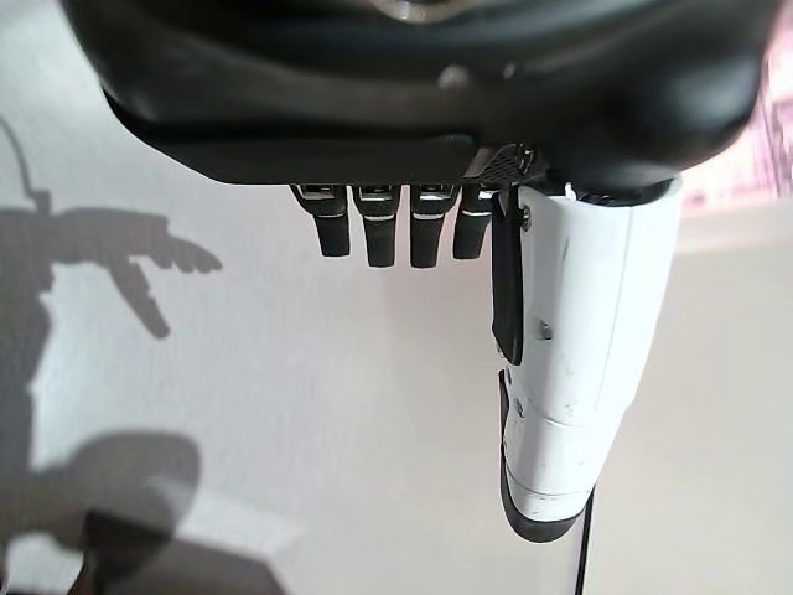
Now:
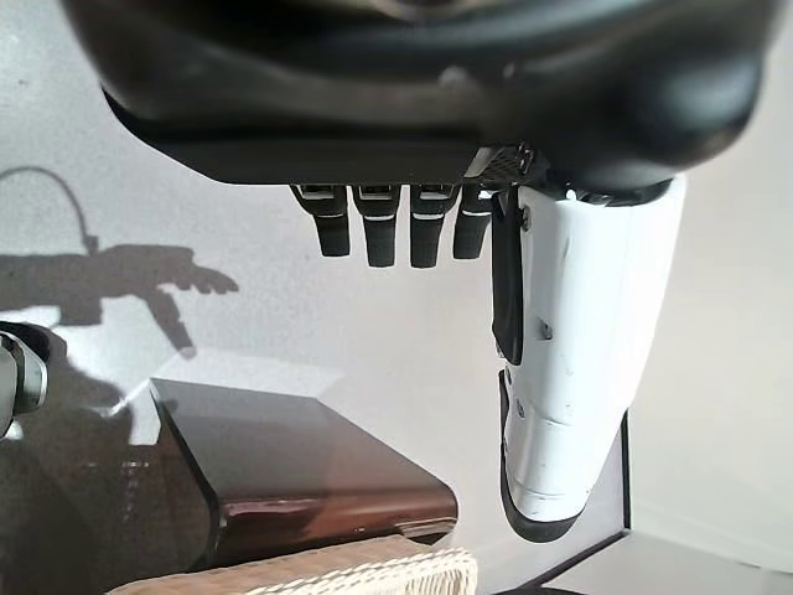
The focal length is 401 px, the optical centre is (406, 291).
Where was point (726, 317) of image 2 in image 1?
[709, 546]
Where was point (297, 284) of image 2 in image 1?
[292, 415]
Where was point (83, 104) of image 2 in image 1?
[147, 186]
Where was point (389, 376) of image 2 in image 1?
[354, 540]
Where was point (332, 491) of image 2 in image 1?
out of view
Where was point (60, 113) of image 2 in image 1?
[118, 189]
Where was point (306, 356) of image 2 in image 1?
[273, 503]
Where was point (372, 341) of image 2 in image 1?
[348, 494]
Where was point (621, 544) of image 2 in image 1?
out of view
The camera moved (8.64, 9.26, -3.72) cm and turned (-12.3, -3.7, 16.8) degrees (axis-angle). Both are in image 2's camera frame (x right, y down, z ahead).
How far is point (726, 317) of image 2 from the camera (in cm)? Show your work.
Same point in image 1: (709, 546)
Lens distortion: small
With the camera's turn undone = (709, 546) rotated by (12.3, 3.7, -16.8) degrees = (772, 355)
Shift in x = 772 - 726 = 46 px
Pixels from centre = 772 - 406 = 366 px
Depth = (focal length × move right - pixels from centre × move ahead) / shift = (401 × 8.64 - 366 × (-3.72)) / 46 = (3464.64 - (-1361.52)) / 46 = 4826.16 / 46 = 104.9 cm
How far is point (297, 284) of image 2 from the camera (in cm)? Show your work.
Same point in image 1: (292, 415)
Lens distortion: small
With the camera's turn undone = (292, 415) rotated by (12.3, 3.7, -16.8) degrees = (350, 347)
Shift in y = 347 - 284 = 63 px
Pixels from centre = 347 - 291 = 56 px
Depth = (focal length × move down - pixels from centre × move ahead) / shift = (401 × 9.26 - 56 × (-3.72)) / 63 = (3713.26 - (-208.32)) / 63 = 3921.58 / 63 = 62.2 cm
